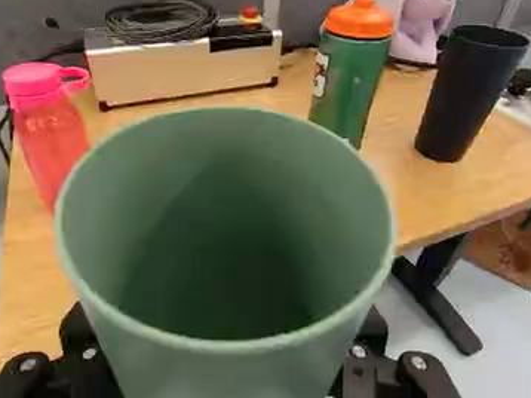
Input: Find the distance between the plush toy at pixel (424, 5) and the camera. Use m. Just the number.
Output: 0.710
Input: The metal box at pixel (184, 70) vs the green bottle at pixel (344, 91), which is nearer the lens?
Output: green bottle
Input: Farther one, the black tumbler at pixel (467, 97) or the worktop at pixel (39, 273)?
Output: black tumbler
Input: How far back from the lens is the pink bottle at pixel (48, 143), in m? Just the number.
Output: 0.356
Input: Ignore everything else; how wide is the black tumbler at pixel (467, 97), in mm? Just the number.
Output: 83
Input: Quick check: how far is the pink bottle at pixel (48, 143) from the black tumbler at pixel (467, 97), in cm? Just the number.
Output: 51.1
